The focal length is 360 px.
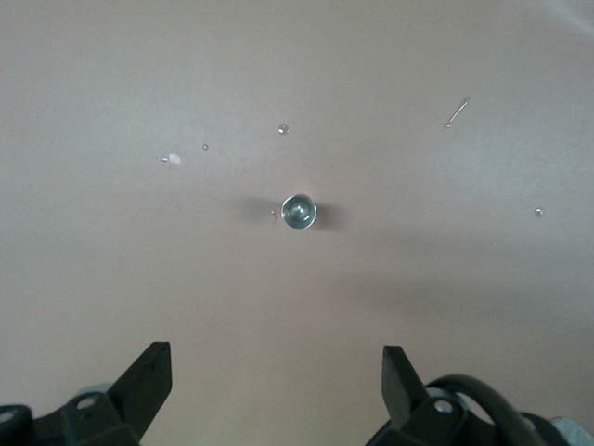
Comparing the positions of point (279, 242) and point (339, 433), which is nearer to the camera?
point (279, 242)

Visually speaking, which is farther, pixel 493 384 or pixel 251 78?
pixel 493 384

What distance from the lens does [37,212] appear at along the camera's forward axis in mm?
629

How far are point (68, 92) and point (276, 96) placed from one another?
1.153ft

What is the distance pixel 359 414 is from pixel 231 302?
318mm

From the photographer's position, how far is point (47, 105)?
604 mm

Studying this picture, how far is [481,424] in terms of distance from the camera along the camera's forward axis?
4.24 inches

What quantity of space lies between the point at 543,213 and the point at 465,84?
0.258 m

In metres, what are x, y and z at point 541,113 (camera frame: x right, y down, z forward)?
(0.400, -0.187, 0.590)

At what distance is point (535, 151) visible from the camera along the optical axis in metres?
0.599

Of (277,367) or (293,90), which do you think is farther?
(277,367)

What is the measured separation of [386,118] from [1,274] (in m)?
0.736

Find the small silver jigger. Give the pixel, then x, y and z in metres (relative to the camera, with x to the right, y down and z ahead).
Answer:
(299, 210), at (-0.001, -0.024, 0.529)

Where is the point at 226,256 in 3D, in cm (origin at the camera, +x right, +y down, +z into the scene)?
(-12.8, 5.2, 63.2)

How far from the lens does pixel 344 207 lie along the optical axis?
2.025 feet

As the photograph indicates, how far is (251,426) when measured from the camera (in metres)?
0.673

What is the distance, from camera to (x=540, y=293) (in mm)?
630

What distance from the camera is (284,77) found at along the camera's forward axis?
59.1 cm
